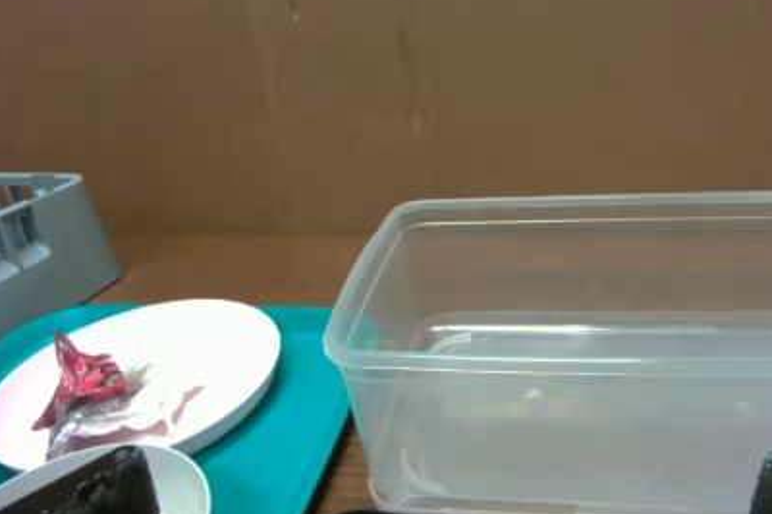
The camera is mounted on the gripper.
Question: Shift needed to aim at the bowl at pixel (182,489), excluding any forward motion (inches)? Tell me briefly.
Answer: Roughly 5.2 in left and 6.3 in down.

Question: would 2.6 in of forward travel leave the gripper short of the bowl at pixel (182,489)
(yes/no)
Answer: yes

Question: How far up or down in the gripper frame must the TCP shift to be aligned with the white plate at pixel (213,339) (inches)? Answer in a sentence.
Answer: Go 7.2 in down.

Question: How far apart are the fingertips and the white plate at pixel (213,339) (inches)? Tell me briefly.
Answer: 16.5 in away.

